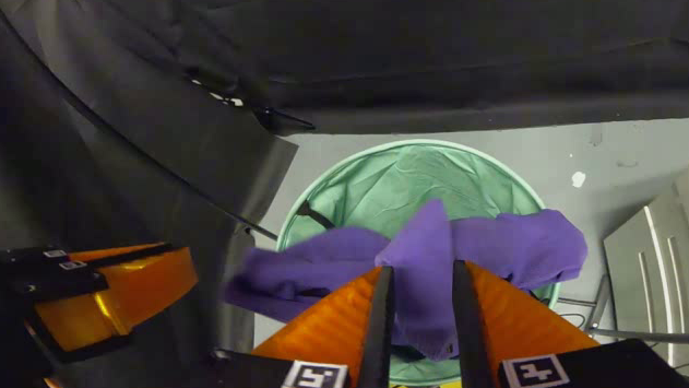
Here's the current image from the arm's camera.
[request] i need the depth for the spot at pixel (496, 138)
Answer in inches.
[reply] 46.8 inches
[request] i need the depth for the spot at pixel (509, 48)
Answer in inches.
[reply] 29.5 inches
[request] i need the depth for the spot at pixel (648, 189)
Answer in inches.
[reply] 35.5 inches
[request] i need the depth for the spot at pixel (582, 347)
Answer in inches.
[reply] 3.0 inches
[request] i need the depth for the spot at pixel (240, 106)
Answer in inches.
[reply] 43.1 inches
[request] i need the depth for the spot at pixel (274, 97)
Answer in inches.
[reply] 42.0 inches
